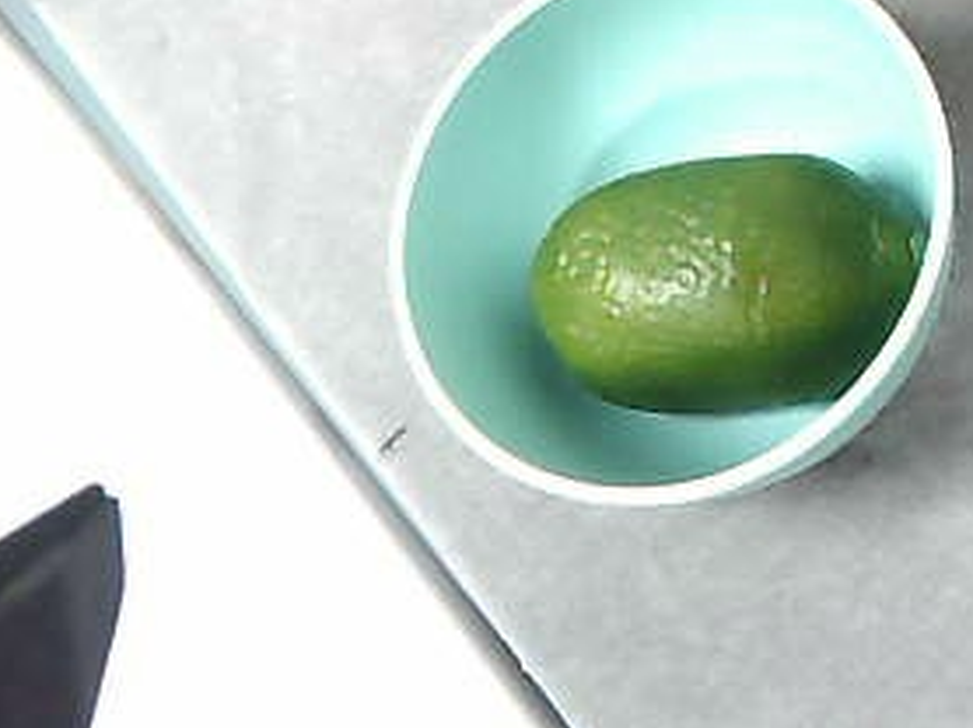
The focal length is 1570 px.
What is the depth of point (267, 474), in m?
0.396
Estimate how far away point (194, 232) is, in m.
0.448
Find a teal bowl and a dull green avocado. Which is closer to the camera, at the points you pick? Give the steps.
Teal bowl: at (698, 47), depth ≈ 36.3 cm
Dull green avocado: at (705, 285), depth ≈ 31.0 cm
Compare the depths: 31.0 < 36.3
Closer: dull green avocado
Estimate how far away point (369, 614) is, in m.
0.370
